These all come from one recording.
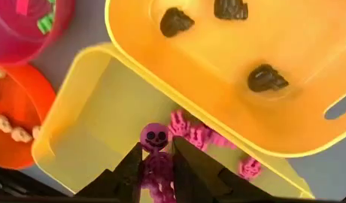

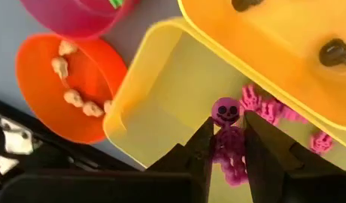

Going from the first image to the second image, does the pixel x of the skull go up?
yes

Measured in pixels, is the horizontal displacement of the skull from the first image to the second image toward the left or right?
right

